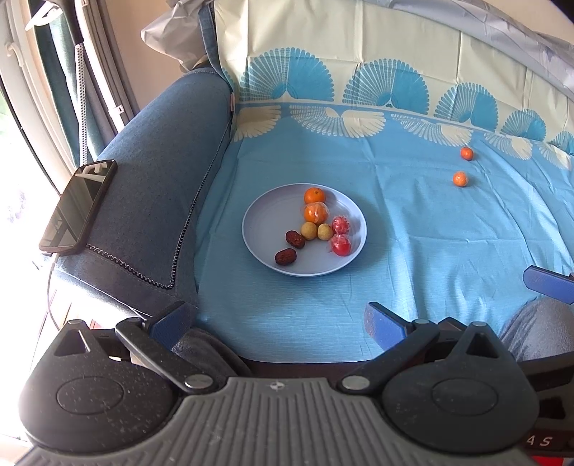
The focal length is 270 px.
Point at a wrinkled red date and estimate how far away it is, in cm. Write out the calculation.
Pixel: (283, 257)
Opposite edges: (275, 261), (296, 253)
Apparent size = sqrt((296 - 275)^2 + (261 - 253)^2) = 22 px
Physical size: about 3.3 cm
Depth = focal length * physical size / apparent size = 270 * 3.3 / 22 = 40.5 cm
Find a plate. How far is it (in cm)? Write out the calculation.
Pixel: (276, 212)
Opposite edges: (242, 230), (366, 230)
Apparent size = 366 - 242 = 124 px
Physical size: about 20.1 cm
Depth = focal length * physical size / apparent size = 270 * 20.1 / 124 = 43.8 cm
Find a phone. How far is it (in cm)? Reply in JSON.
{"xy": [68, 227], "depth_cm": 25.2}
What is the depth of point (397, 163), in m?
0.559
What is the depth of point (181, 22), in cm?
53.0
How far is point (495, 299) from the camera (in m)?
0.326
